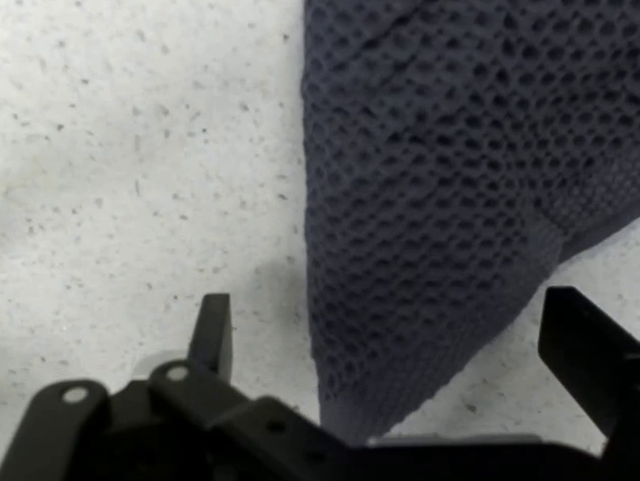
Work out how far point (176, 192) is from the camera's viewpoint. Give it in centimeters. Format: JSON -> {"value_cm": 17.6}
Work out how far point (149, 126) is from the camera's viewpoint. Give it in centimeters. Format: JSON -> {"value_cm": 16.7}
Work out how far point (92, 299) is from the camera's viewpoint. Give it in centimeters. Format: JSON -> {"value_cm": 19.7}
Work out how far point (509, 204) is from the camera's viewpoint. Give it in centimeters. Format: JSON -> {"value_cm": 14.4}
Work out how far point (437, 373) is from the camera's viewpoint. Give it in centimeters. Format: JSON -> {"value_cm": 15.8}
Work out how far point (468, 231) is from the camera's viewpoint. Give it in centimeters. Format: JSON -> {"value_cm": 14.0}
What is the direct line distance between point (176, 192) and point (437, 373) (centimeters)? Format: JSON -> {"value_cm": 9.3}
